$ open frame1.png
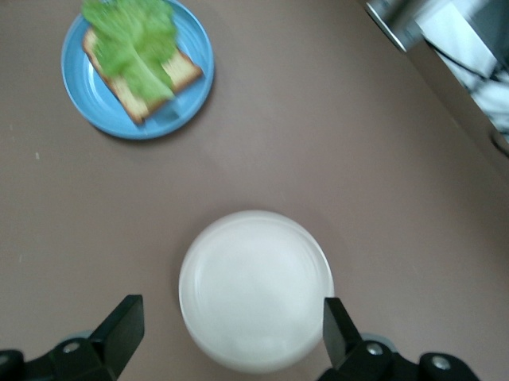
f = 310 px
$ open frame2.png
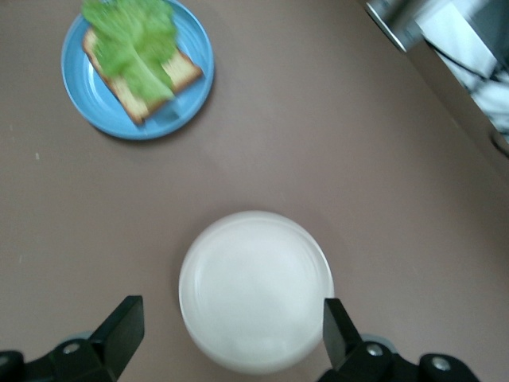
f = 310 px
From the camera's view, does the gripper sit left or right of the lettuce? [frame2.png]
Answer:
right
